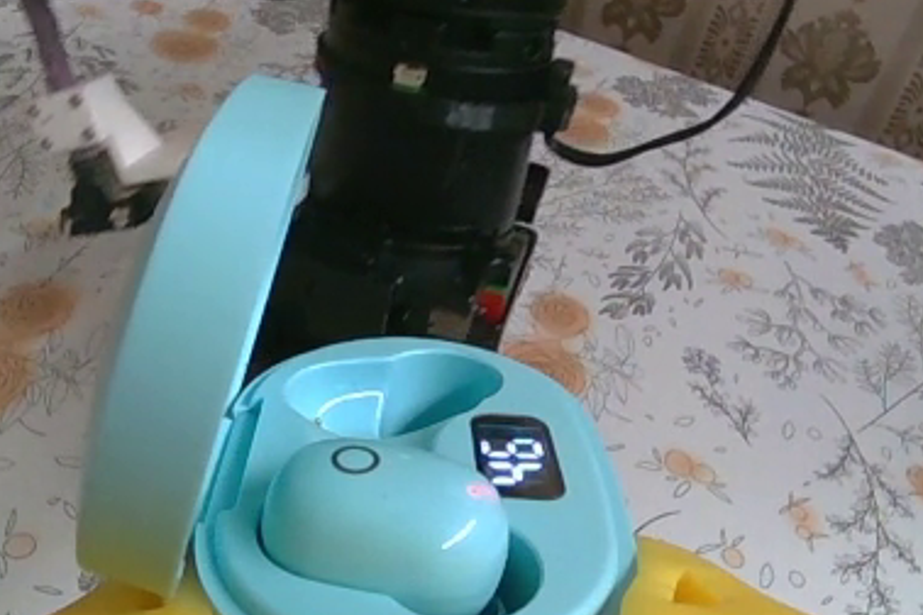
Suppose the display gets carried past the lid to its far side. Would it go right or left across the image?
left

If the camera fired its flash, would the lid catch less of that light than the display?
no

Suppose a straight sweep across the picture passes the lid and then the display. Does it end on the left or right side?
right

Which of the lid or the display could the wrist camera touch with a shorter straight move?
the lid

